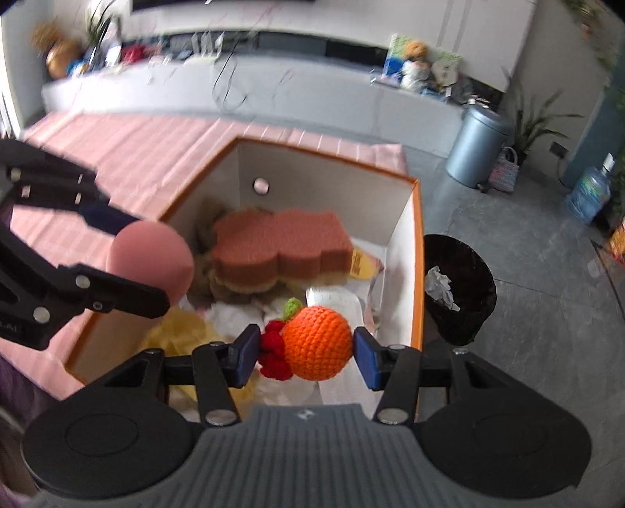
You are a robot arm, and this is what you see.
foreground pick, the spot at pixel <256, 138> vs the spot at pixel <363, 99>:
The spot at pixel <256, 138>.
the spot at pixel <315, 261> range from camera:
0.24 meters.
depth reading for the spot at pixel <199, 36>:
1.32 meters.
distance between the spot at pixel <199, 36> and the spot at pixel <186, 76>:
0.33 meters.
